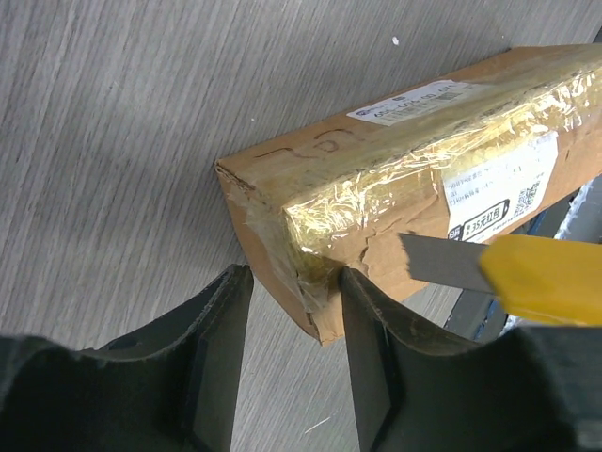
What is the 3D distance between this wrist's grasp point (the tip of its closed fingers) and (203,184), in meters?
0.07

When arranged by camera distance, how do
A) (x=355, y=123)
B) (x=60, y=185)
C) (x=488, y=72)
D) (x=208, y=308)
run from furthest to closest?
(x=488, y=72) → (x=355, y=123) → (x=60, y=185) → (x=208, y=308)

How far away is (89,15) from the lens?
13.5 cm

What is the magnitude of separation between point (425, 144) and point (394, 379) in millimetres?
102

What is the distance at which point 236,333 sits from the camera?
11.6 cm

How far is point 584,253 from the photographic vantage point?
69mm

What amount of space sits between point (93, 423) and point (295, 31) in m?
0.18

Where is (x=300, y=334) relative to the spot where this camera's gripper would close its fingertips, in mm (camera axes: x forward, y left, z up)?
(99, -2, -53)

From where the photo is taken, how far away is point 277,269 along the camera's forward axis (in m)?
0.15

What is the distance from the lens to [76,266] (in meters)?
0.16

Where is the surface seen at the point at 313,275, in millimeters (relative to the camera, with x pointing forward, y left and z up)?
(135, -4, -17)

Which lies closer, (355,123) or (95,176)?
(95,176)

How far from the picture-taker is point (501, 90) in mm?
175

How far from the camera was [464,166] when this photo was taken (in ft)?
0.50

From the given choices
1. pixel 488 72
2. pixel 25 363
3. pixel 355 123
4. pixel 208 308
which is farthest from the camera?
pixel 488 72

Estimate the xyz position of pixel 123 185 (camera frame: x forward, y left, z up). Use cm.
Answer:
(16.1, 7.8, 1.8)

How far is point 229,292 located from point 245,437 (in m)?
0.20

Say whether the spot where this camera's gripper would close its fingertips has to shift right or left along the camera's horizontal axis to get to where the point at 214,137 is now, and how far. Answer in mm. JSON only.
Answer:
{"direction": "left", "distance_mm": 38}

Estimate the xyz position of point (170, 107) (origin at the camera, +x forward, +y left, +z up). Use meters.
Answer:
(0.160, 0.057, 0.052)

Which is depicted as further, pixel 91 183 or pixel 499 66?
pixel 499 66

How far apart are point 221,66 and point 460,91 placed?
0.12m

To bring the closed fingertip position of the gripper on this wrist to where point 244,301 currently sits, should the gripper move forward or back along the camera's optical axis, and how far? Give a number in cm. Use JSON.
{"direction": "back", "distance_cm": 1.8}

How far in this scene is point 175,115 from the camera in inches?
6.37

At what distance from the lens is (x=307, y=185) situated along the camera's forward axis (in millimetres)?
132

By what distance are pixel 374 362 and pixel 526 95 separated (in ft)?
0.49

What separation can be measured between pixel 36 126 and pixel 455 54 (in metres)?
0.23

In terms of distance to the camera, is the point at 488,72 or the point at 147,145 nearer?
the point at 147,145
